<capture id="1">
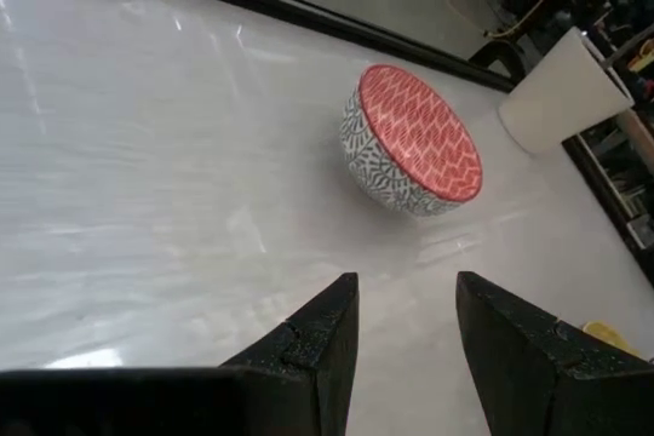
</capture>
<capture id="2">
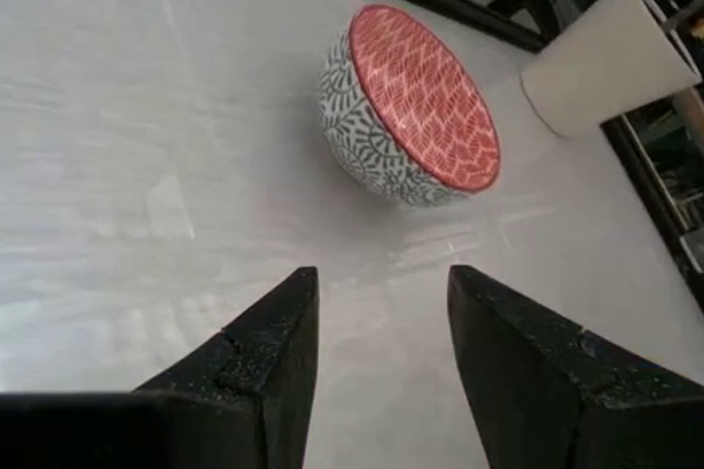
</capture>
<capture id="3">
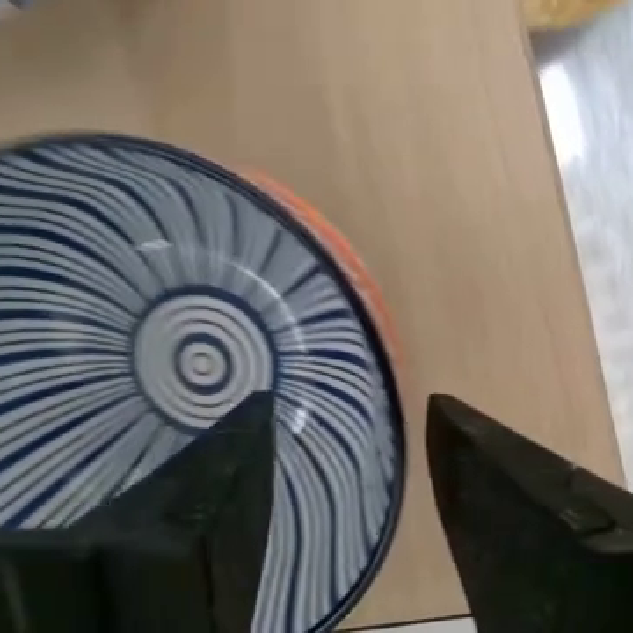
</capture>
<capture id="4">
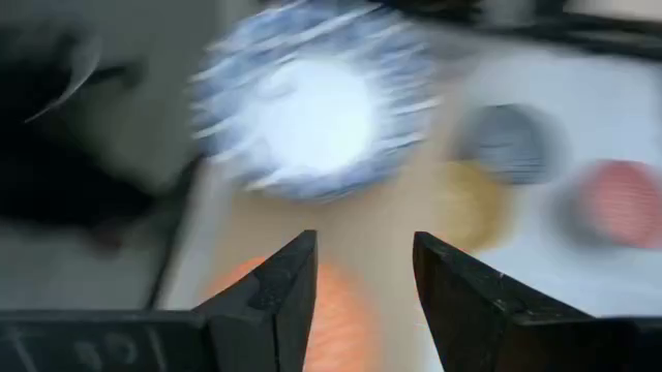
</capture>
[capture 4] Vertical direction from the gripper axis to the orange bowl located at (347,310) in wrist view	Down
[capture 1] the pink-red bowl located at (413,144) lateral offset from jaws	Right by 25 mm
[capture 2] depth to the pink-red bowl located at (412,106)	344 mm
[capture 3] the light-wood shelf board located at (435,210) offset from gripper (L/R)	Right by 33 mm
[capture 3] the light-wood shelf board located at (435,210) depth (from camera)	180 mm
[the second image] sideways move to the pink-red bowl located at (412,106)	Right by 39 mm
